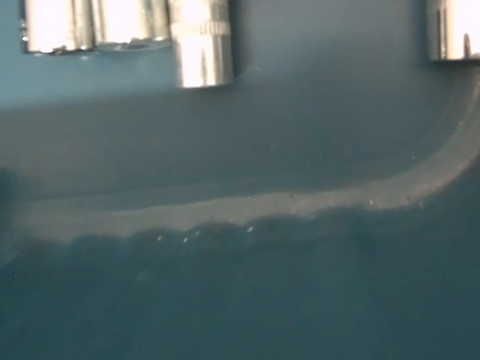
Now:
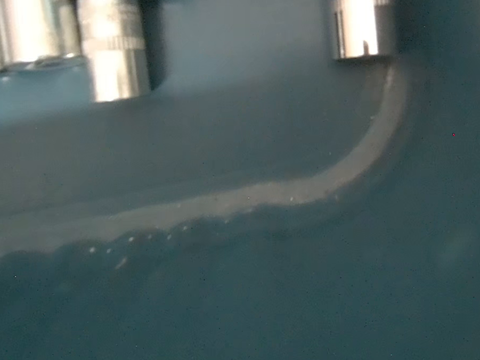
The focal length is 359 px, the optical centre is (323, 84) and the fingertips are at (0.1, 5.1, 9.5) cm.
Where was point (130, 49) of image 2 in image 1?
[218, 35]
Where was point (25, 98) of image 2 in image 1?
[107, 78]
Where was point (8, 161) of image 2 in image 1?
[88, 137]
